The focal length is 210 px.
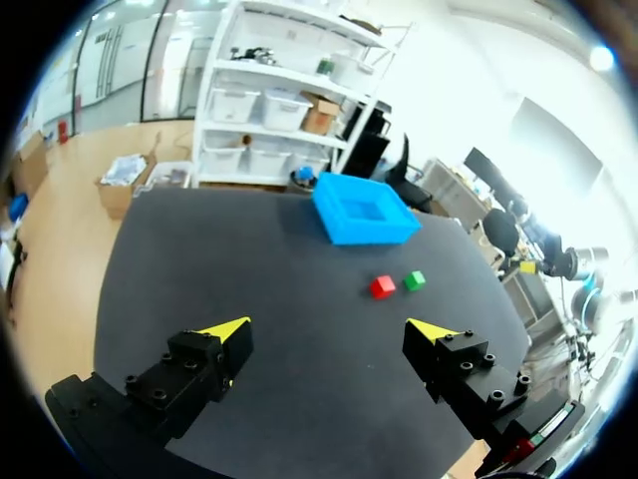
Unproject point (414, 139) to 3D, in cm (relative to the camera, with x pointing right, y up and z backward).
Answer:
(106.0, 129.1, -220.4)

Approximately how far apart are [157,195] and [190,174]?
117.5cm

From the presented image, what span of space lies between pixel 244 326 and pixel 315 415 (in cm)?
19.5

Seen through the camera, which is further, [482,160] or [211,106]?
[482,160]

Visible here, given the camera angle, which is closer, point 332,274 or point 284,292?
point 284,292

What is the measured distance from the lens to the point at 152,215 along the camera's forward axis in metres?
0.279

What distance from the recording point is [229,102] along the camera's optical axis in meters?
0.940

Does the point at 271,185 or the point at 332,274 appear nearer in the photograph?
the point at 332,274

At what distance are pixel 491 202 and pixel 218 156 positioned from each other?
9.562ft

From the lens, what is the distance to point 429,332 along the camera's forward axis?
0.083m

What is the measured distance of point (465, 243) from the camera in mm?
739

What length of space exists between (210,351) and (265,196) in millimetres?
418

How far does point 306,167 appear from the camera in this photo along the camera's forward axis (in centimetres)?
152.5

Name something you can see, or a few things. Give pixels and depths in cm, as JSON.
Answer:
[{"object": "red cube", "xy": [383, 287], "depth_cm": 35.9}]

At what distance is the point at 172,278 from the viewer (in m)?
0.236

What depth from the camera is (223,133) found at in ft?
4.083

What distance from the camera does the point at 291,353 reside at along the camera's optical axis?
246mm

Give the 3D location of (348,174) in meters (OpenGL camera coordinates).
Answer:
(0.191, 0.658, -1.896)
